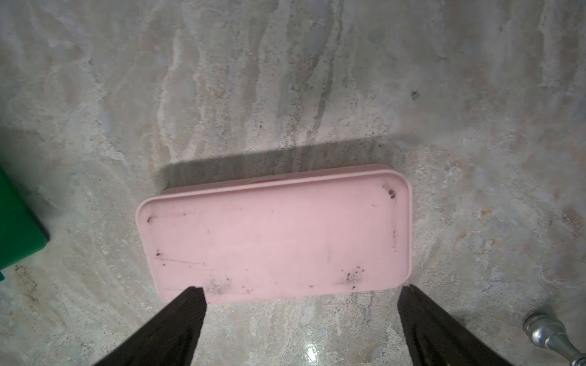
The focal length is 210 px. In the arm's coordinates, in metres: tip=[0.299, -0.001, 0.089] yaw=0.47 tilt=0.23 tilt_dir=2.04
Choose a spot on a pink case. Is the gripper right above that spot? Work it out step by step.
Pink case: pixel (275, 234)
Spot straight below the gripper: (296, 239)
Offset right in the picture ≈ -0.014 m
Offset up in the picture ≈ 0.003 m
Picture right, in the arm's axes = (cos(yaw), sin(yaw)) = (cos(0.47), sin(0.47)) = (0.892, 0.453)
Picture up, in the arm's axes = (-sin(yaw), cos(yaw)) = (-0.453, 0.892)
Move = offset right × picture right + offset up × picture up = -0.014 × (0.892, 0.453) + 0.003 × (-0.453, 0.892) = (-0.014, -0.004) m
New position = tip + move = (0.299, -0.001) + (-0.014, -0.004) = (0.285, -0.005) m
Distance to move = √((-0.014)² + (-0.004)²) = 0.015 m
Lined up (within 0.02 m)? 0.015 < 0.02, so yes
